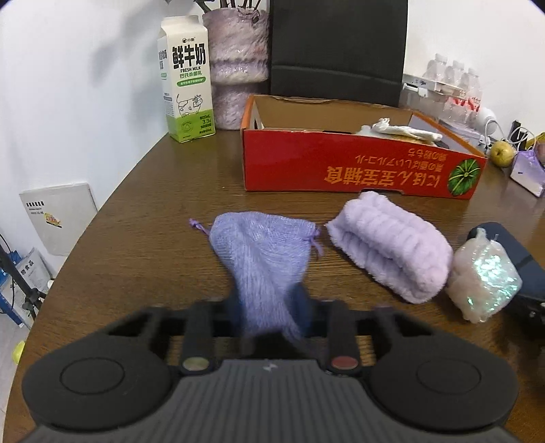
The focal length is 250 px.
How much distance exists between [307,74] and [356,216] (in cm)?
33.9

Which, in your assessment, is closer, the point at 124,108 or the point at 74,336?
the point at 74,336

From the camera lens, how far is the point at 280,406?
0.147 feet

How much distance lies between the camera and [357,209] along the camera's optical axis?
17.9 centimetres

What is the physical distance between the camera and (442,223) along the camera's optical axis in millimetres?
240

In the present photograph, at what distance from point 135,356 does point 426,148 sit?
30.3 centimetres

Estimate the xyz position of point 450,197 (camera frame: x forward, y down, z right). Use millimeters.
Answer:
(280, -40, 242)

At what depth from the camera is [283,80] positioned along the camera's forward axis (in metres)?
0.395

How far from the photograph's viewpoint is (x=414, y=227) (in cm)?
16.1

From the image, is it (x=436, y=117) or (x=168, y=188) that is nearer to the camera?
(x=168, y=188)

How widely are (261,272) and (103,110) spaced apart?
2.072 feet

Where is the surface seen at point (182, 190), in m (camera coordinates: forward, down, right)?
(0.279, -0.042, -0.102)

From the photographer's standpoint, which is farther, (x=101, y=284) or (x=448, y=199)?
(x=448, y=199)

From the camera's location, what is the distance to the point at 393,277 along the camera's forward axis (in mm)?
162

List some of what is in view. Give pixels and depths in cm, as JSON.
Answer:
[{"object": "pouch", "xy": [262, 245], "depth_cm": 18.9}]

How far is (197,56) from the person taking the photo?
33.4 cm

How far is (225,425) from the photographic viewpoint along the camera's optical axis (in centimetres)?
3.8

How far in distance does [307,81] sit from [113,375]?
0.470 metres
